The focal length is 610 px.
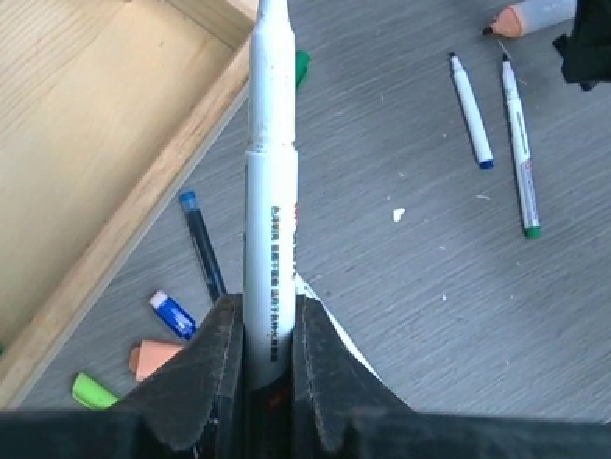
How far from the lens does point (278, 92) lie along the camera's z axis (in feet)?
0.355

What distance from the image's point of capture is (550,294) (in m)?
0.431

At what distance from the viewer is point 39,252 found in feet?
1.148

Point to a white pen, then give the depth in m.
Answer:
(270,144), 0.110 m

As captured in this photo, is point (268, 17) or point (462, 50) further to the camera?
point (462, 50)

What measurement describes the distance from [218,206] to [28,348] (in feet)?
0.469

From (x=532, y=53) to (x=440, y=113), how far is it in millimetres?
92

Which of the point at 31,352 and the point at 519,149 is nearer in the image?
the point at 31,352

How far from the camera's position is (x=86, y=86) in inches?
14.68

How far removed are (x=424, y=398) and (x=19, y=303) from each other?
0.842 ft

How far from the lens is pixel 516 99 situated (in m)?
0.444

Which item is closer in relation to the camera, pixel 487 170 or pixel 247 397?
pixel 247 397

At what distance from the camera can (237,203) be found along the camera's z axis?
0.389 m

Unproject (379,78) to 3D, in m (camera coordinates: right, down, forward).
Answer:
(0.051, -0.104, 0.428)

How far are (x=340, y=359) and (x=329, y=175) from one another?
0.311m

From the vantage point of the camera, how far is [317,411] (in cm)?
7.9

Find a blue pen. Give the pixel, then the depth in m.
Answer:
(201,242), 0.374 m

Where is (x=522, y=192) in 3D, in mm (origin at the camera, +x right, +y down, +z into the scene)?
(151, -25, 435)

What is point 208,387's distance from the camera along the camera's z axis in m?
0.088
